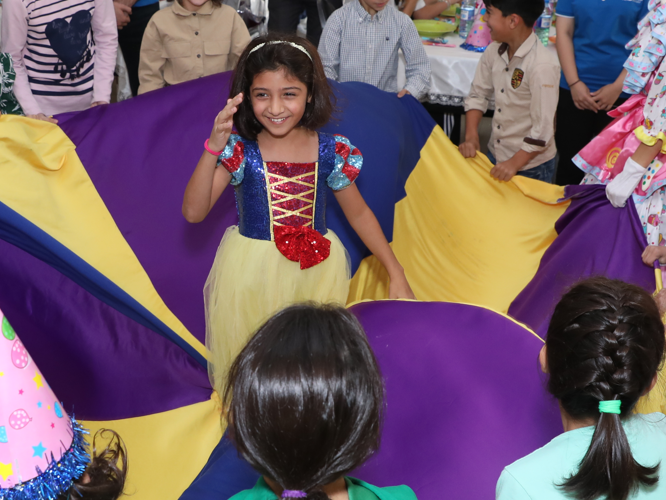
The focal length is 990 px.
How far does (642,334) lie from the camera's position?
4.75ft

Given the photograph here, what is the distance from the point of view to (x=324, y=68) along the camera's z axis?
3.08 metres

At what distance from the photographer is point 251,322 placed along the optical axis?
2.57m

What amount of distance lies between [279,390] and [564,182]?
3255 mm

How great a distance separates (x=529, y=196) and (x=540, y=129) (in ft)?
1.54

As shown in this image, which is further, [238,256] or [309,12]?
[309,12]

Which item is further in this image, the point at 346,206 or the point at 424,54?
the point at 424,54

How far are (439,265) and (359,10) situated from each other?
113cm

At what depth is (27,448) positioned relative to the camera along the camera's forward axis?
1.26 m

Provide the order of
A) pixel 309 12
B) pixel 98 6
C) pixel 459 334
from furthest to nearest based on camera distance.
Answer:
pixel 309 12 > pixel 98 6 > pixel 459 334

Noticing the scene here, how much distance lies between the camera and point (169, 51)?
361 cm

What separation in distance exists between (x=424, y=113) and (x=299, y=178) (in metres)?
1.05

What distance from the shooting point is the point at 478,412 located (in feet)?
7.12

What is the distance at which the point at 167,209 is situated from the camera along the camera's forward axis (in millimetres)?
2913

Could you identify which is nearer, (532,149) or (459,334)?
(459,334)

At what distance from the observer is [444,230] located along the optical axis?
3.29m

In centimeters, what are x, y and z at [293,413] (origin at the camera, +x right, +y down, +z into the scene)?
(-5, 20, 124)

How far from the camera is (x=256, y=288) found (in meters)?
2.55

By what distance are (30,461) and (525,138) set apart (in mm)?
2816

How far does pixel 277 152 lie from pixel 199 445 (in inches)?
30.4

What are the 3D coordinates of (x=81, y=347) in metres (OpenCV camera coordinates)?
(-0.65, 0.25, 2.52)

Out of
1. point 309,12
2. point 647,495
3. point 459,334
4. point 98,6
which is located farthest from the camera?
point 309,12

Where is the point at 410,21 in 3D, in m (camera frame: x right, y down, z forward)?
(0.29, -0.87, 3.79)
